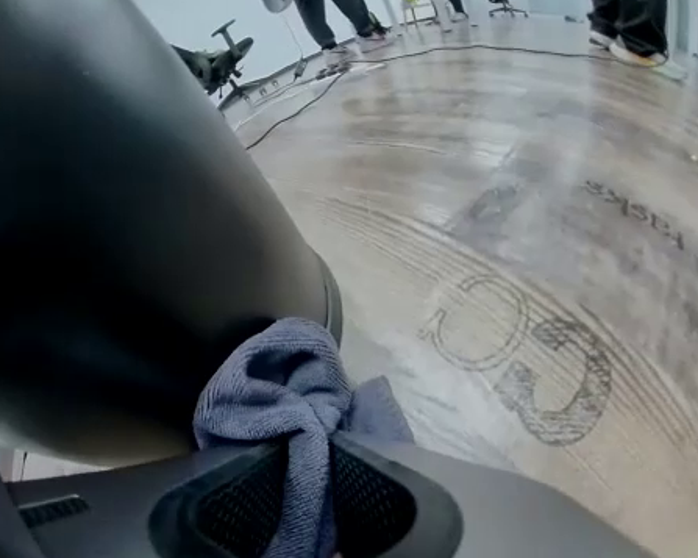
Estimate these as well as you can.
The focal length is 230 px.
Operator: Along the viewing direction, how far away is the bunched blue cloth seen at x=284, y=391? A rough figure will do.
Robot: about 10 centimeters
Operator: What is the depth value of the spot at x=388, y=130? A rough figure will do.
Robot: about 33 centimeters
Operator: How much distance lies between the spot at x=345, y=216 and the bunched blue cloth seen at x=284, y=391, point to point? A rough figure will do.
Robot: about 18 centimeters
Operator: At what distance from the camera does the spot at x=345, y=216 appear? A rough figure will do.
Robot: about 23 centimeters
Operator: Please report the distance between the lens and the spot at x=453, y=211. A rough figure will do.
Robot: about 19 centimeters
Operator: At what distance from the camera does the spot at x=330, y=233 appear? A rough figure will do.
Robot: about 22 centimeters
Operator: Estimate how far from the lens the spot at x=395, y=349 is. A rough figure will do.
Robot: about 14 centimeters
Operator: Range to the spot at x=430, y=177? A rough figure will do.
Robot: about 23 centimeters
